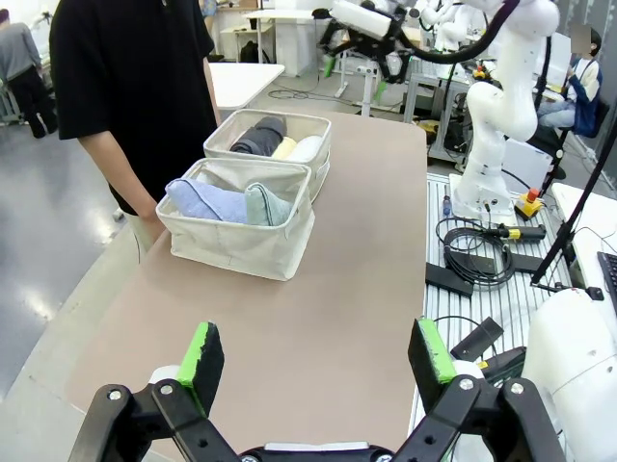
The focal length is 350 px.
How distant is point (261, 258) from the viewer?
25.57 inches

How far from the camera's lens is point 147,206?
81.3 centimetres

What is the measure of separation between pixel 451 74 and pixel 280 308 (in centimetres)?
226.6

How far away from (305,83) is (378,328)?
4.06 m

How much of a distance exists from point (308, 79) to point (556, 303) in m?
4.37

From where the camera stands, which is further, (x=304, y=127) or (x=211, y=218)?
(x=304, y=127)

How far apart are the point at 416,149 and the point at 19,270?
8.068 feet

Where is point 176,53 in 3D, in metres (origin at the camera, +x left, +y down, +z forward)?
(0.307, -0.430, 0.706)

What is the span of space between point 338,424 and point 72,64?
32.89 inches

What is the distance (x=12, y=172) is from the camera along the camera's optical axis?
2608 mm

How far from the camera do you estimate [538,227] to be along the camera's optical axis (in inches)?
38.46

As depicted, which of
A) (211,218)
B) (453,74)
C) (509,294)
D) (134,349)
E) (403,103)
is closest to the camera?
(134,349)

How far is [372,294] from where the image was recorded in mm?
664

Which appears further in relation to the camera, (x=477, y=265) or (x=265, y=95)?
(x=265, y=95)

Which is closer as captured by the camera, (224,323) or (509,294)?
(224,323)

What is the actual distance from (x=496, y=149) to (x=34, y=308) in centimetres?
237.9

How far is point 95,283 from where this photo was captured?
1727 millimetres

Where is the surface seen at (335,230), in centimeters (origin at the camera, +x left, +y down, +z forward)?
(-6.5, -1.1, 78.8)

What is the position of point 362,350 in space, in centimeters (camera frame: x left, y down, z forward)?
(-9.5, 20.0, 57.8)

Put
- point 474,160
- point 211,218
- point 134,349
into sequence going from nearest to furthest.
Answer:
1. point 134,349
2. point 211,218
3. point 474,160

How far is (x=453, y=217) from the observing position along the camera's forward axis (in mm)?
1045

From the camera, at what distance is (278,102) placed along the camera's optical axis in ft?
11.93

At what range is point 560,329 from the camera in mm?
345
